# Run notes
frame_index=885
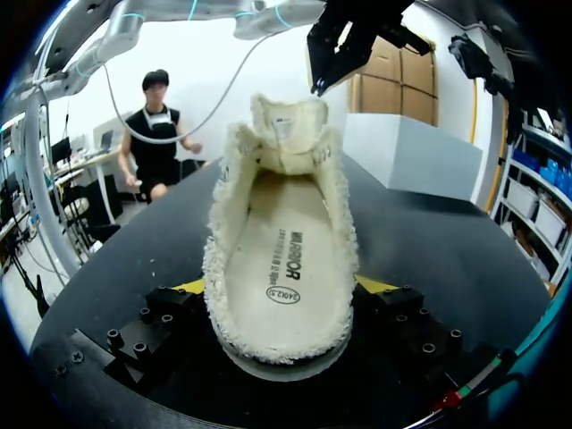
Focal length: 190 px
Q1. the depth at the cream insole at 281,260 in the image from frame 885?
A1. 111 mm

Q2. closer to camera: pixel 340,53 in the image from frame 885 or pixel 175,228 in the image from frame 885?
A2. Pixel 340,53 in the image from frame 885

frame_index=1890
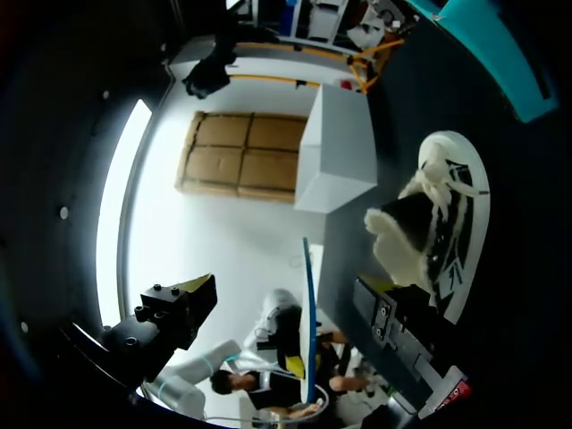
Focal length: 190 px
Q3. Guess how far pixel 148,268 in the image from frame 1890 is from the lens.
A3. 1395 mm

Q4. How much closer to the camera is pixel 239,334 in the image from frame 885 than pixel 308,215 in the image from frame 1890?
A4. 1528 mm

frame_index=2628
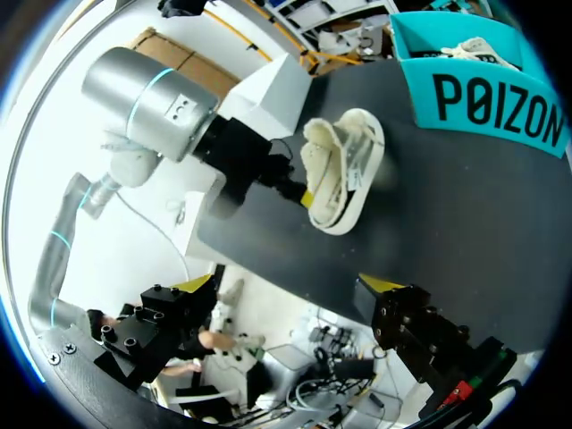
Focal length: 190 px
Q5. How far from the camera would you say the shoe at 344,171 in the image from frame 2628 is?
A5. 264 mm

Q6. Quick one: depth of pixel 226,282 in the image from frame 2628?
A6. 1708 mm

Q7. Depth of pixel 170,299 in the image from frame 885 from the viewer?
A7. 65 mm

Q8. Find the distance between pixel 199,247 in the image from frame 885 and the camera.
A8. 158 mm

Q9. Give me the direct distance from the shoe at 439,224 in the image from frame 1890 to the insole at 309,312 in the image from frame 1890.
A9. 142 mm

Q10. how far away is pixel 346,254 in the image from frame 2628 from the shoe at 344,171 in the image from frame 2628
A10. 139 mm

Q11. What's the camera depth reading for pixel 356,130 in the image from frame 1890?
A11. 409 mm

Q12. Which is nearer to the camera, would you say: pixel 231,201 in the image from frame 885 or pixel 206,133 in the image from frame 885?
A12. Pixel 231,201 in the image from frame 885

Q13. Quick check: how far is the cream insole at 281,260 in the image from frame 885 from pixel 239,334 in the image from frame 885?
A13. 55 mm

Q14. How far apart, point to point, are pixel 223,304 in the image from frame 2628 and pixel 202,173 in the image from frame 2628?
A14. 1206 mm

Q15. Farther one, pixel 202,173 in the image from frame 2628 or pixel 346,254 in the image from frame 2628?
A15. Pixel 202,173 in the image from frame 2628

